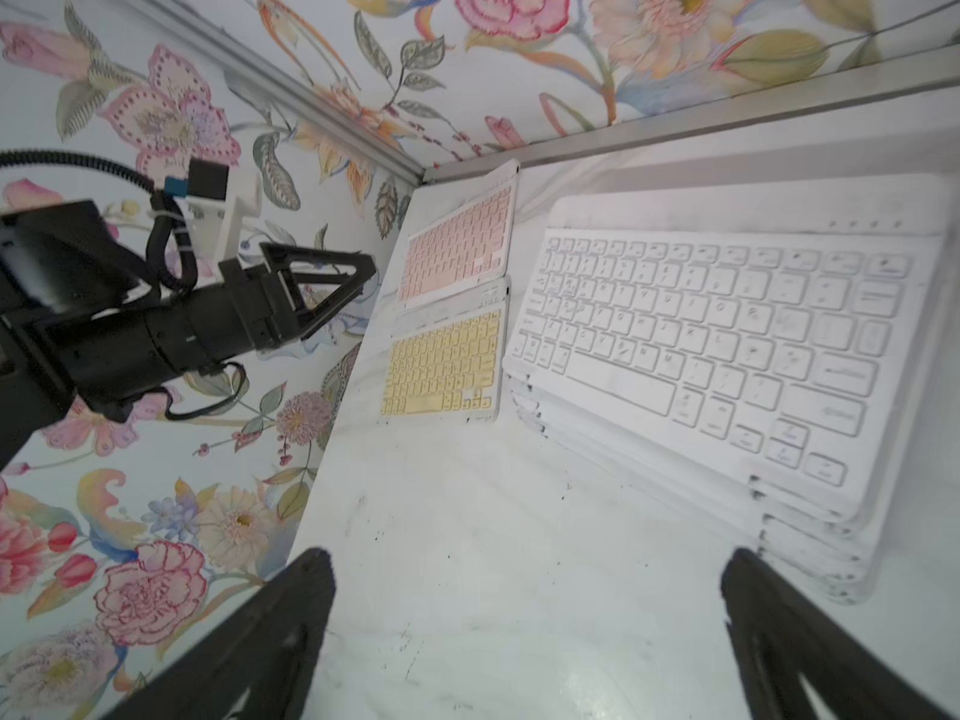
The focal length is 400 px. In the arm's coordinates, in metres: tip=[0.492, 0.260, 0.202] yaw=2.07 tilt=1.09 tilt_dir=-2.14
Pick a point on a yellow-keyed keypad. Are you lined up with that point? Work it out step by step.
Yellow-keyed keypad: pixel (444, 363)
Spot straight below the gripper: (758, 559)
Gap right in the picture ≈ -0.304 m
Gap up in the picture ≈ 0.188 m
Picture right, in the arm's axes = (cos(yaw), sin(yaw)) = (cos(2.07), sin(2.07)) = (-0.479, 0.878)
Picture up, in the arm's axes = (-sin(yaw), cos(yaw)) = (-0.878, -0.479)
Move = gap right * picture right + gap up * picture up = -0.304 * (-0.479, 0.878) + 0.188 * (-0.878, -0.479) = (-0.019, -0.357) m
Target = tip + move = (0.492, 0.260) + (-0.019, -0.357) = (0.473, -0.097) m
Length of the move = sqrt((-0.019)^2 + (-0.357)^2) = 0.358 m
Lined up (within 0.02 m)? 0.358 >= 0.02, so no
